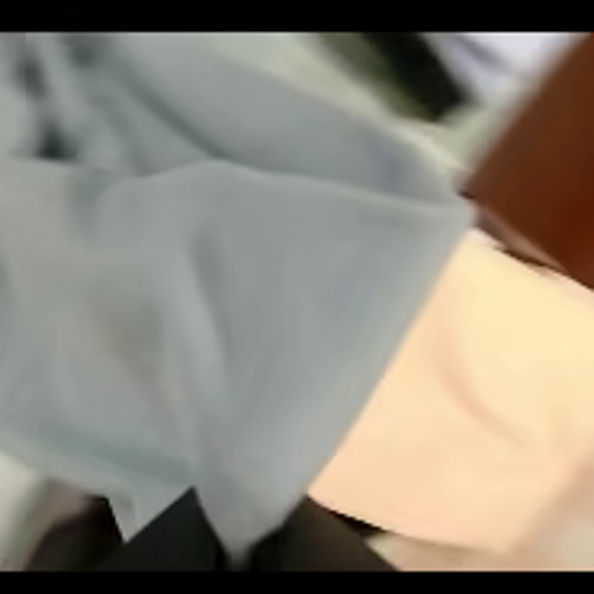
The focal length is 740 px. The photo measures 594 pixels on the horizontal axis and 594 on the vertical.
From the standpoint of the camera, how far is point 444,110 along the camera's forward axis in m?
0.44

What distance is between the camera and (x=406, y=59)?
0.43m

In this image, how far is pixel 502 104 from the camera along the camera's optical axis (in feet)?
1.48

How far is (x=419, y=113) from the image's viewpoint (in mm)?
436

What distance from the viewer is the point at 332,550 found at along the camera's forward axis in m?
0.14

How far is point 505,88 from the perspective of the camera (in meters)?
0.45

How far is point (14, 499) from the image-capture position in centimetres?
42.2

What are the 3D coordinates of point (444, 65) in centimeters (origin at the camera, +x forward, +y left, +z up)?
(43.6, -8.3, 13.1)

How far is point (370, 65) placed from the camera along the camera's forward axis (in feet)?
1.39

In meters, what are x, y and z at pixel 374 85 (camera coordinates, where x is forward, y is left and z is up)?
(0.426, -0.043, 0.119)

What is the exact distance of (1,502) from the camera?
420 millimetres
